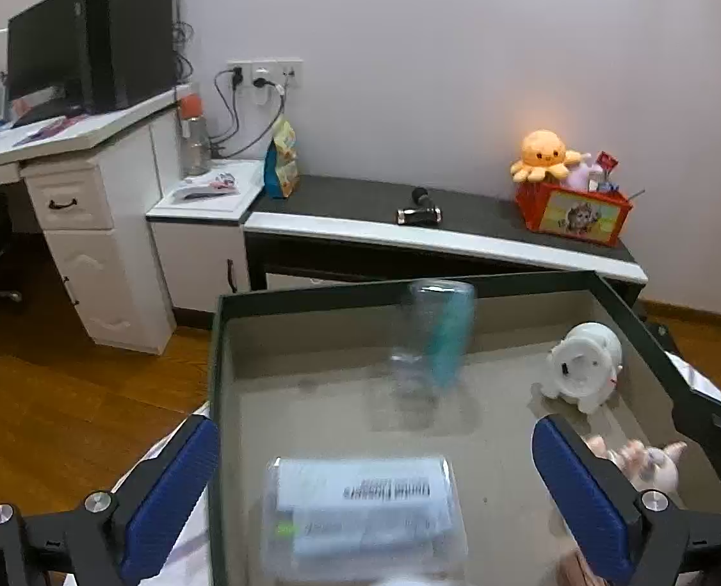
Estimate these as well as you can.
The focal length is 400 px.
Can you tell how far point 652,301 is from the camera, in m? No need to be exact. Looks like 1.42 metres.
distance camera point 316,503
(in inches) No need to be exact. The depth is 6 inches.
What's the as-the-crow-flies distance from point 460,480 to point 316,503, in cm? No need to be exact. They're about 9 centimetres apart.
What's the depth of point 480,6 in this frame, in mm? Looks like 888 millimetres.
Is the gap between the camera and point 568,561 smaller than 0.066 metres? No.
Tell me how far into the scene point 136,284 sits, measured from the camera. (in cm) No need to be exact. Maybe 100 centimetres.
